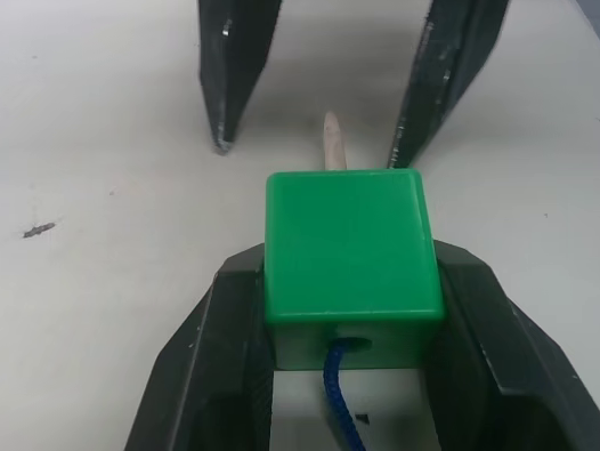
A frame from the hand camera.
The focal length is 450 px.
What's the depth of the green block @ (353, 265) in this frame? Answer in cm. Number only. 7.4
Tell me how far it is between the green block @ (353, 265) and the surface at (380, 248). Answer in cm. Number only. 0.6
The surface at (90, 201) to the surface at (220, 279), how far? Answer in cm. Number only. 6.1
In terms of distance from the camera, does the surface at (184, 370) exceed the surface at (70, 321)? no
Quick one: depth of the surface at (391, 300)? Answer in cm. Number only. 7.1
